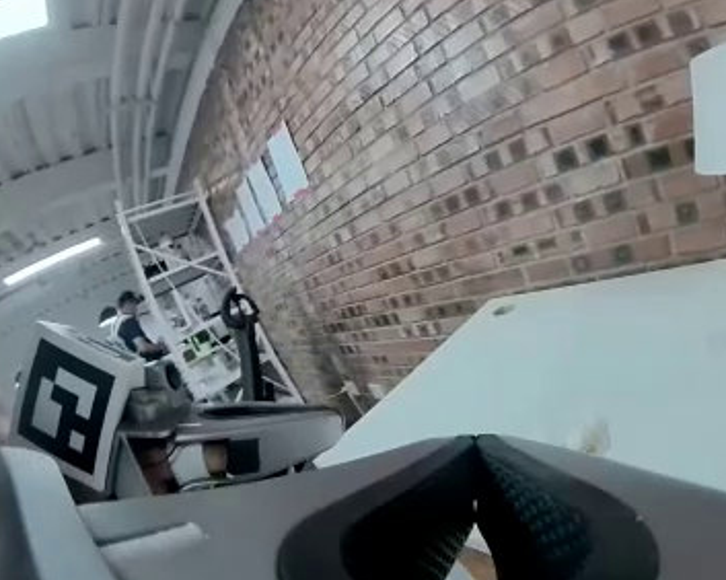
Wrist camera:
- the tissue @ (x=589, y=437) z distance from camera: 24.0cm.
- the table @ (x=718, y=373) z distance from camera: 17.8cm.
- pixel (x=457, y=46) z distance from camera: 61.0cm.
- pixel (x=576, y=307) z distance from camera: 50.1cm.
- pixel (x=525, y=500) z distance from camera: 6.7cm.
